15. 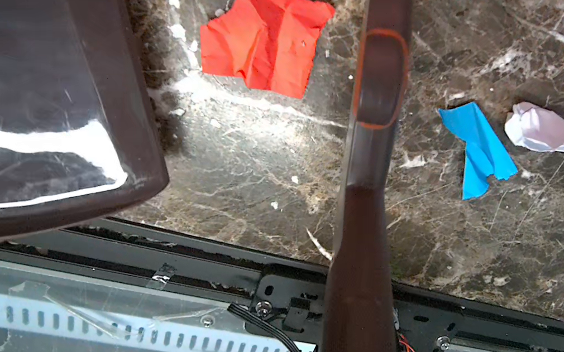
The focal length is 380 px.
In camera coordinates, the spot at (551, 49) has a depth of 8.9 in.
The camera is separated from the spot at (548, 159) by 10.4 in.
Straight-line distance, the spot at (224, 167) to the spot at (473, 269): 9.2 in.
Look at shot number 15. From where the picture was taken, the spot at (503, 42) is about 9.0 in away.
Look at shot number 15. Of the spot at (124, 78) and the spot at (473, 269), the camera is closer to the spot at (124, 78).
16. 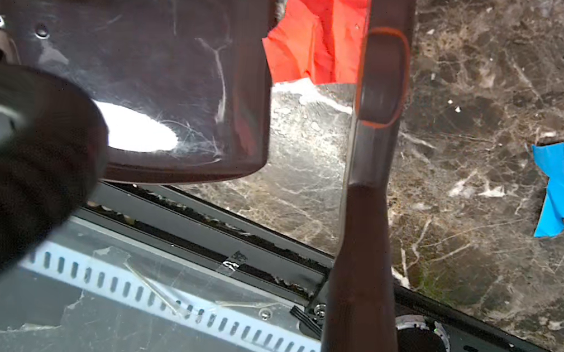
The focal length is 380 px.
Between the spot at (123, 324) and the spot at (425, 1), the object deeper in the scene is the spot at (123, 324).
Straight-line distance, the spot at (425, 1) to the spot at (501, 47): 2.3 in.
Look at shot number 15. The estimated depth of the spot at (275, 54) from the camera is 9.4 in.
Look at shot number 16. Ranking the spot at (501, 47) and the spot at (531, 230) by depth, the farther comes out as the spot at (531, 230).
